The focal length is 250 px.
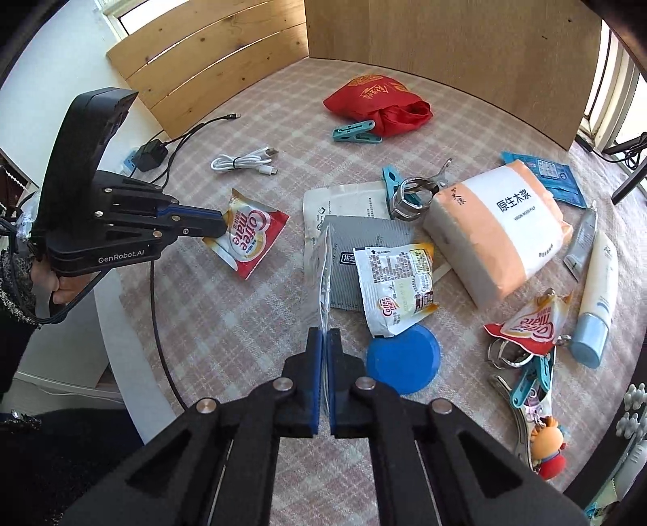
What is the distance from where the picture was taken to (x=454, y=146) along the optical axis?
0.743 ft

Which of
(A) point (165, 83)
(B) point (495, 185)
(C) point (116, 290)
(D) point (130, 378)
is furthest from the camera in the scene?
(A) point (165, 83)

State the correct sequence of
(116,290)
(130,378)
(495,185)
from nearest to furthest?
(495,185) < (130,378) < (116,290)

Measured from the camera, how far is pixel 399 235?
0.179 meters

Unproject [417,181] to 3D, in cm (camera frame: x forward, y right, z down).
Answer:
(18.0, 7.4, -7.0)

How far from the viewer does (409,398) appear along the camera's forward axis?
14.7 centimetres

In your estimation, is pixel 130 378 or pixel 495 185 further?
pixel 130 378

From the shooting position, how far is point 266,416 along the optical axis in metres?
0.062

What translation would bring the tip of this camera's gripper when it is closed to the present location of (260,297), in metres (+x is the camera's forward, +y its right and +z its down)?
(0.072, -0.055, -0.013)

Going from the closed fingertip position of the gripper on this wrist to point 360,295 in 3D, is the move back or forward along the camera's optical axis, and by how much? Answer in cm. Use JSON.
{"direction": "forward", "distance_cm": 4.4}

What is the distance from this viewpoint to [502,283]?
12.2 centimetres

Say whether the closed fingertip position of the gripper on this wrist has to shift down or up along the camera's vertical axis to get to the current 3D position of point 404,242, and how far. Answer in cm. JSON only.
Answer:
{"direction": "up", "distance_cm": 5.7}

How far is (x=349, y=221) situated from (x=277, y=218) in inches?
2.22

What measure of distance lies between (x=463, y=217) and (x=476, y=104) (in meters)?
0.269

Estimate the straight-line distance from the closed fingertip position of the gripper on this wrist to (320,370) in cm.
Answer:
3.8

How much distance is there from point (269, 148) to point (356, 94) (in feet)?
0.395

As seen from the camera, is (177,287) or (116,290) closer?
(177,287)

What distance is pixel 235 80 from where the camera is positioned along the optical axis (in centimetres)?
37.9

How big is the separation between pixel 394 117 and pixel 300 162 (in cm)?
11.6

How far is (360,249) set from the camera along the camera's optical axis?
0.170 metres

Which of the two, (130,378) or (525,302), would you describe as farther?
(130,378)

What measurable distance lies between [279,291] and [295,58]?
547 mm

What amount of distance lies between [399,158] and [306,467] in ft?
0.953

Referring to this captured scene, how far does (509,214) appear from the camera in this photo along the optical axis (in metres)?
0.131

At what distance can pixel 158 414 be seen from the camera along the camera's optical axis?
0.567 feet

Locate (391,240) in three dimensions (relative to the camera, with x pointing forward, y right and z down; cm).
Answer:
(17.7, 4.9, -2.1)

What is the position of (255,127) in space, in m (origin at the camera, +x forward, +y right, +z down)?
(0.314, -0.102, -0.209)
